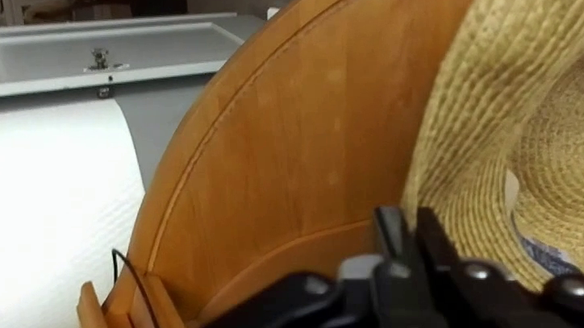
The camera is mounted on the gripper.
Find the distance between point (260, 203) and the camera.
1. 56.1 cm
2. 106.5 cm
3. 15.6 cm
4. 29.5 cm
1.
What's the distance to point (139, 287) from the camera position?
1. 49.2 cm
2. 72.8 cm
3. 107.7 cm
4. 159.3 cm
1.
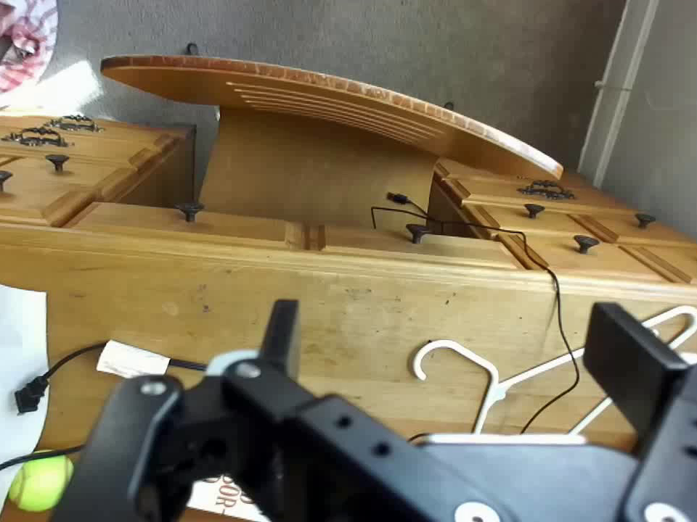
Find the distance between point (325, 267) and the camera.
1. 55.8 cm
2. 29.3 cm
1.
What's the distance to point (51, 225) from the camera position?
1. 16.4 cm
2. 30.0 cm
3. 54.8 cm
4. 100.2 cm
3.
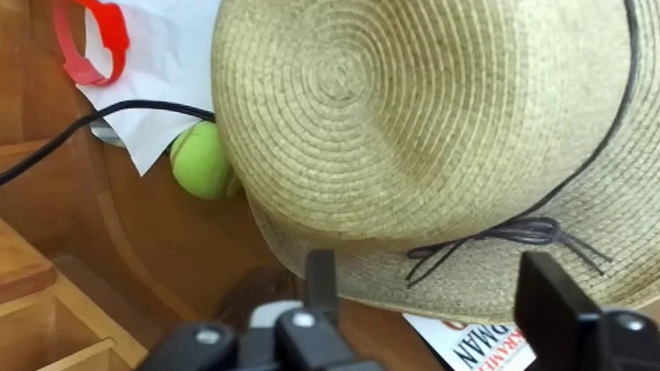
Find the distance between point (413, 330) and the camera.
1. 159.5 cm
2. 310.3 cm
3. 42.1 cm
4. 81.9 cm
3.
What's the distance to point (387, 331) from the camera position?
1. 24.1 cm
2. 43.5 cm
2.
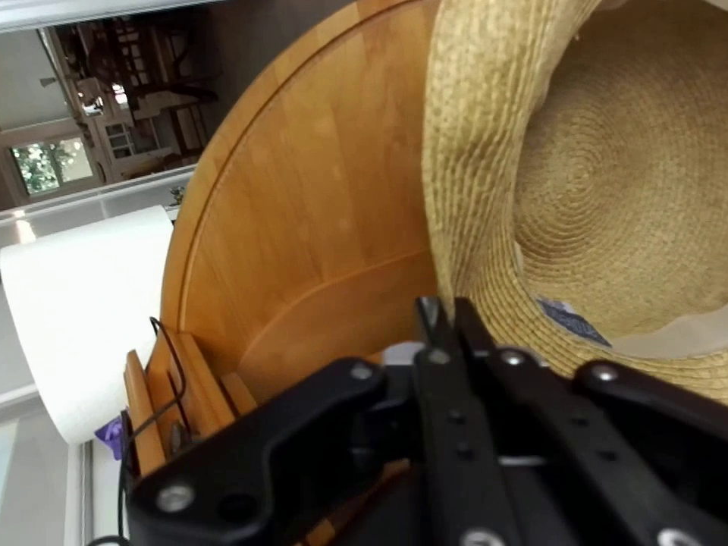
Find the distance between point (356, 192) and the camera.
1. 144.4 cm
2. 59.0 cm
3. 37.7 cm
4. 92.3 cm
2.
What's the distance to point (215, 480) from the camera position?
1. 13.4 cm
2. 8.8 cm
2.
